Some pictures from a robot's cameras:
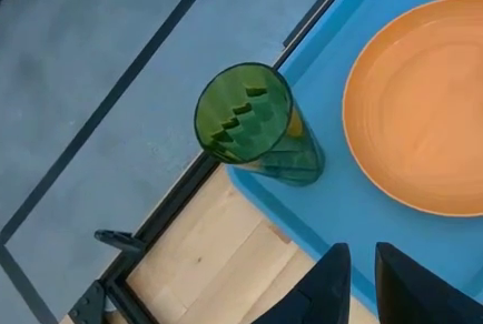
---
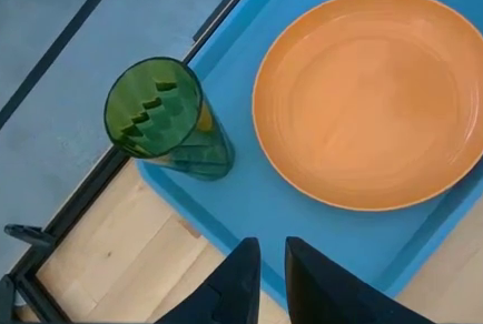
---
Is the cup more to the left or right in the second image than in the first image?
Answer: left
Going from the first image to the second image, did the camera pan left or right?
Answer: right
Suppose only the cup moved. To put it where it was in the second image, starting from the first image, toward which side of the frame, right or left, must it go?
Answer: left
